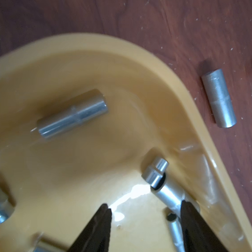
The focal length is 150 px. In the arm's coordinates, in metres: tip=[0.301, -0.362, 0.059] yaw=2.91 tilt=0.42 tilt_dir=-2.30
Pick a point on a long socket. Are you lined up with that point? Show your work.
Long socket: pixel (168, 192)
Where the gripper would land: (138, 176)
Offset right in the image ~ 0.024 m
Offset up in the image ~ -0.009 m
Image right, in the arm's axes = (cos(yaw), sin(yaw)) = (cos(2.91), sin(2.91)) = (-0.973, 0.230)
Image up, in the arm's axes = (-sin(yaw), cos(yaw)) = (-0.230, -0.973)
Move = offset right * image right + offset up * image up = 0.024 * (-0.973, 0.230) + (-0.009) * (-0.230, -0.973) = (-0.021, 0.014) m
New position = tip + move = (0.301, -0.362) + (-0.021, 0.014) = (0.280, -0.348) m
Length of the move = sqrt((-0.021)**2 + 0.014**2) = 0.025 m
Lined up (within 0.02 m)? 0.025 >= 0.02, so no
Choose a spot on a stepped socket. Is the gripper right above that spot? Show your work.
Stepped socket: pixel (156, 170)
Where the gripper would land: (138, 176)
Offset right in the image ~ 0.014 m
Offset up in the image ~ 0.009 m
Image right, in the arm's axes = (cos(yaw), sin(yaw)) = (cos(2.91), sin(2.91)) = (-0.973, 0.230)
Image up, in the arm's axes = (-sin(yaw), cos(yaw)) = (-0.230, -0.973)
Move = offset right * image right + offset up * image up = 0.014 * (-0.973, 0.230) + 0.009 * (-0.230, -0.973) = (-0.016, -0.006) m
New position = tip + move = (0.301, -0.362) + (-0.016, -0.006) = (0.285, -0.368) m
Length of the move = sqrt((-0.016)**2 + (-0.006)**2) = 0.017 m
Lined up (within 0.02 m)? 0.017 < 0.02, so yes
